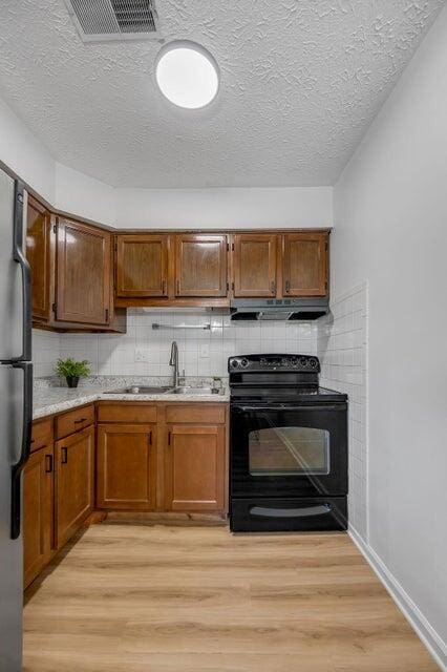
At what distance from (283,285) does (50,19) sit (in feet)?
6.51

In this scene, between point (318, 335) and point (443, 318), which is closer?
point (443, 318)

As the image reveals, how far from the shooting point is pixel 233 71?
66.2 inches

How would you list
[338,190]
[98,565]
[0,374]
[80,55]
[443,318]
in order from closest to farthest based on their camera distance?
[0,374], [443,318], [80,55], [98,565], [338,190]

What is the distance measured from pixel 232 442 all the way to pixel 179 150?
1919mm

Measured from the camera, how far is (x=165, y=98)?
183cm

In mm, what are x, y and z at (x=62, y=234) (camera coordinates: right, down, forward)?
(-1129, -710, 2535)

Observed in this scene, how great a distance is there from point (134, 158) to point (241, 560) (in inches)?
102

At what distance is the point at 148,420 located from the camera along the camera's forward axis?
246 cm

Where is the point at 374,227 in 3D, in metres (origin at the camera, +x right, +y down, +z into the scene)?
(0.83, -0.60, 2.00)

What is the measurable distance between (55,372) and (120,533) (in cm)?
136

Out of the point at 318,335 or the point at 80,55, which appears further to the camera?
the point at 318,335

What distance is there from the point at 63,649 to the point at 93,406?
4.20 ft

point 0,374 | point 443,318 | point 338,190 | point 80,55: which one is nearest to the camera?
point 0,374

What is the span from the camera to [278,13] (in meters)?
1.40

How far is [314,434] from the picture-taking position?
239 cm

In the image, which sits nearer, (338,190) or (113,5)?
(113,5)

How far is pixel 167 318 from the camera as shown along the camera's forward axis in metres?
3.12

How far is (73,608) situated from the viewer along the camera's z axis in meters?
1.66

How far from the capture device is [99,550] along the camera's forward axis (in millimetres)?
2123

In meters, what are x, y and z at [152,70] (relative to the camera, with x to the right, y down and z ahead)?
(-0.33, -1.23, 1.68)

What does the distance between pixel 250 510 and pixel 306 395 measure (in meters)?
0.83

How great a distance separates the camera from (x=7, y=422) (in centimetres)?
118
